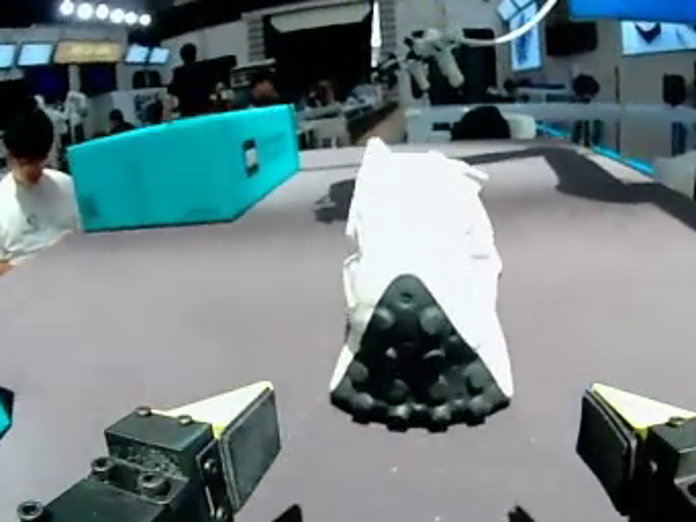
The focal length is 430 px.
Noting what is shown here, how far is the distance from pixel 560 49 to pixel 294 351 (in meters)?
4.700

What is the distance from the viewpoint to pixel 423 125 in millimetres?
2066

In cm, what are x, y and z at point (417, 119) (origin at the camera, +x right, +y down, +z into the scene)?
(33.3, -70.8, 205.6)

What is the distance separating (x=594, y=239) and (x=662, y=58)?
4.155 metres

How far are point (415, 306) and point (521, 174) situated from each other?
0.579 metres

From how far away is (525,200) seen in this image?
0.520 m

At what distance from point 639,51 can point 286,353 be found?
4573 mm

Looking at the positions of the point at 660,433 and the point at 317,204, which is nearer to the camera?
the point at 660,433

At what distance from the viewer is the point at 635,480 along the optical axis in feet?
0.215

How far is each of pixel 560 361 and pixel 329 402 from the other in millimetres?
131

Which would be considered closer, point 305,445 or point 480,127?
point 305,445

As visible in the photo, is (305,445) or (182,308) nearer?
(305,445)

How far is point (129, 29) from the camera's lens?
15.439ft

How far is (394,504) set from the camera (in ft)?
0.508

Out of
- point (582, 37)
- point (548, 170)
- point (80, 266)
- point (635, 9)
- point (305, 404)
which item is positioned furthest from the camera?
point (582, 37)

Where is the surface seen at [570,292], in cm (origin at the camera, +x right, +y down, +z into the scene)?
(16.3, 2.6, 29.0)

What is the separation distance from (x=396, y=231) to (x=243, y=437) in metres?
0.130

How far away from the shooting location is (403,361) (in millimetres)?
182

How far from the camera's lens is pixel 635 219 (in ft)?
1.349

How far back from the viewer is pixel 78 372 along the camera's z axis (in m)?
0.263

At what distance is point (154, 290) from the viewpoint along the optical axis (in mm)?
388

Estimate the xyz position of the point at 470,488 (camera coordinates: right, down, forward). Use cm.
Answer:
(4.6, 9.5, 15.5)

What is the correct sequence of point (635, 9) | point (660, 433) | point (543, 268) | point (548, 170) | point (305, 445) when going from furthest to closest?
point (635, 9) > point (548, 170) > point (543, 268) > point (305, 445) > point (660, 433)
